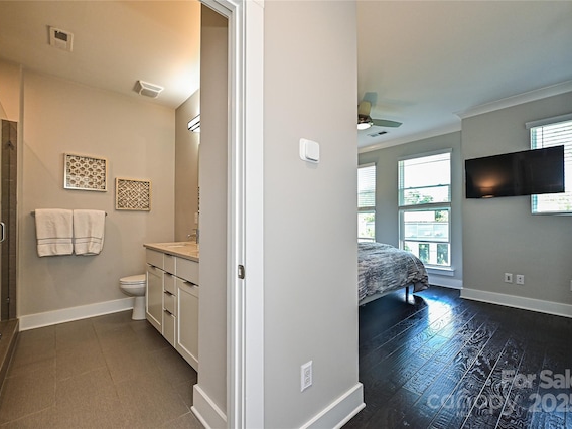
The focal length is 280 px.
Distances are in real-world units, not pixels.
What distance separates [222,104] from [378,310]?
9.71 feet

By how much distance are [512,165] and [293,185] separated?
3.58 metres

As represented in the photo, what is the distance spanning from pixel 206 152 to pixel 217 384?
1.24 m

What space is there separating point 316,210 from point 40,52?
3081mm

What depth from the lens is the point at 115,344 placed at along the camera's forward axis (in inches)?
95.7

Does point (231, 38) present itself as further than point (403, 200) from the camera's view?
No

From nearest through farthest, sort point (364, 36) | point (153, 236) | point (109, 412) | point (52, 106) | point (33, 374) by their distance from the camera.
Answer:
point (109, 412), point (33, 374), point (364, 36), point (52, 106), point (153, 236)

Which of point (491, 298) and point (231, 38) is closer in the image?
point (231, 38)

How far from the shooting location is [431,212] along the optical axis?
4.87 meters

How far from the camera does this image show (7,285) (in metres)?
2.66

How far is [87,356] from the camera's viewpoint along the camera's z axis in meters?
2.21

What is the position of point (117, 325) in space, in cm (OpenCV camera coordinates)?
(-175, 116, 287)

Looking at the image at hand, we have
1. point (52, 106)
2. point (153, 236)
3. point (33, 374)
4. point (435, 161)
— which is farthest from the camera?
point (435, 161)

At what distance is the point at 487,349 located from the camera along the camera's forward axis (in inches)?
91.5

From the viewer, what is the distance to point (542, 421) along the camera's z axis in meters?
1.53

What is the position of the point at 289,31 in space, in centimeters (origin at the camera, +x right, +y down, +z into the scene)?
(2, -86, 131)

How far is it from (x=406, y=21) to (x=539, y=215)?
2.80 meters

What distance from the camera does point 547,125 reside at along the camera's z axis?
332cm

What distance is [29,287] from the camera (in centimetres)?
281

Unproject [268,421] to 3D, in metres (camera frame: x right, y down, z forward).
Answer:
(-0.08, 0.88, 1.19)

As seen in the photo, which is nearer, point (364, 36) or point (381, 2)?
point (381, 2)

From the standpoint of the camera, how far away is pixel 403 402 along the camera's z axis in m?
1.68

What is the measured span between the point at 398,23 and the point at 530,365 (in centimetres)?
281
